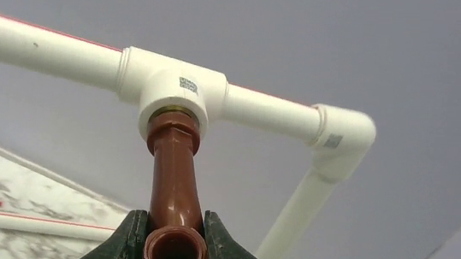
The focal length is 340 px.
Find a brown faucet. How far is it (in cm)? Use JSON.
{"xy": [174, 249], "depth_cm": 11.3}
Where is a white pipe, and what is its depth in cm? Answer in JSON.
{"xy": [9, 41], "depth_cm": 16.9}
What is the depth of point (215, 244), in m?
0.102
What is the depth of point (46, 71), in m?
0.182
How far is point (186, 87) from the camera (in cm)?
17.5
